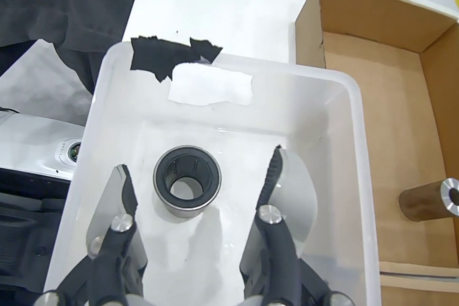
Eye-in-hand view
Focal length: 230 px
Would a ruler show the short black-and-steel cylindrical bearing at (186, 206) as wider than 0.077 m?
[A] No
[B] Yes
A
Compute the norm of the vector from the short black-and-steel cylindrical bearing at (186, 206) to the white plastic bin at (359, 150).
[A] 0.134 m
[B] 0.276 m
A
